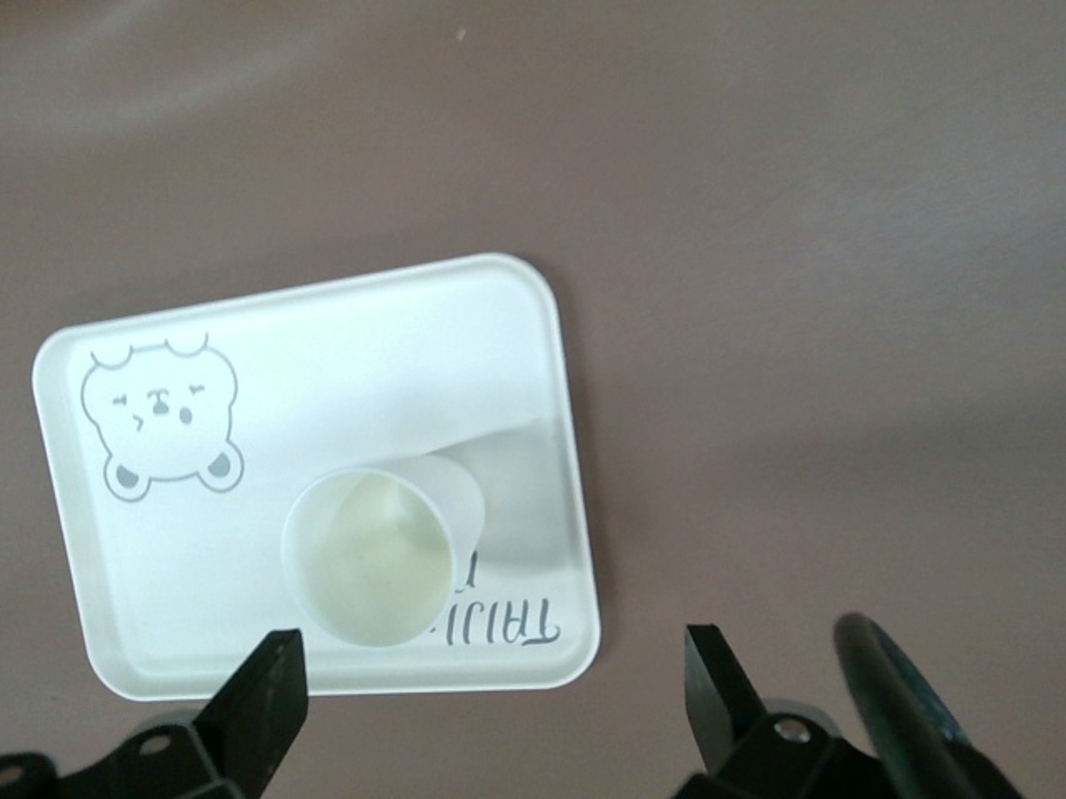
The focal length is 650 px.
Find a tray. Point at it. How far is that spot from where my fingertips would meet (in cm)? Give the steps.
Where the fingertips would meet: at (494, 636), depth ≈ 16.4 cm
Tray: at (290, 387), depth ≈ 35.2 cm
Ahead = object depth − fingertip depth = 35.2 − 16.4 = 18.8 cm
Right of the fingertips ≈ -12.4 cm
Down from the fingertips ≈ -6.8 cm
Straight-line distance = √(ahead² + right² + down²) = √(18.8² + (-12.4)² + (-6.8)²) = 23.5 cm
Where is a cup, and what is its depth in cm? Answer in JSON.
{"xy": [378, 536], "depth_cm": 33.0}
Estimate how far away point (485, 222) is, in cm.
32.4
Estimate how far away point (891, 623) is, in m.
0.304
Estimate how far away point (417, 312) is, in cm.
33.3
